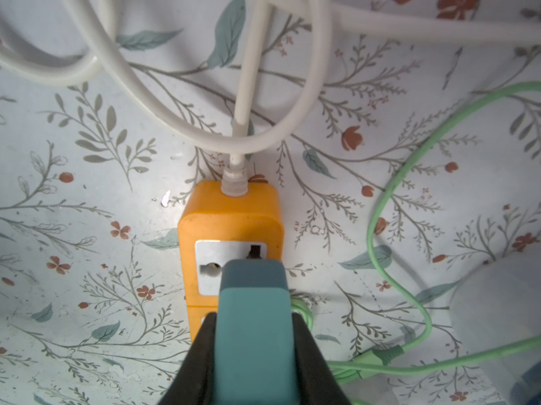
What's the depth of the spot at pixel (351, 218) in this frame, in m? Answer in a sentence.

From the lens, the spot at pixel (351, 218) is about 0.140 m away.

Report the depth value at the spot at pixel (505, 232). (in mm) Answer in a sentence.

Measured from the camera, the spot at pixel (505, 232) is 153 mm away.

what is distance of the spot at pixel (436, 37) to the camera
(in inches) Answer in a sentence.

From the viewpoint of this photo, the spot at pixel (436, 37) is 4.0 in away.

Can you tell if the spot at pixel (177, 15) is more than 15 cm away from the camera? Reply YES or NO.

NO.

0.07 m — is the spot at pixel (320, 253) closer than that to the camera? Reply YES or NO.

NO.

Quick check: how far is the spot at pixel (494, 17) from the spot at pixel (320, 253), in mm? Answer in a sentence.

Measured point to point, the spot at pixel (494, 17) and the spot at pixel (320, 253) are 130 mm apart.

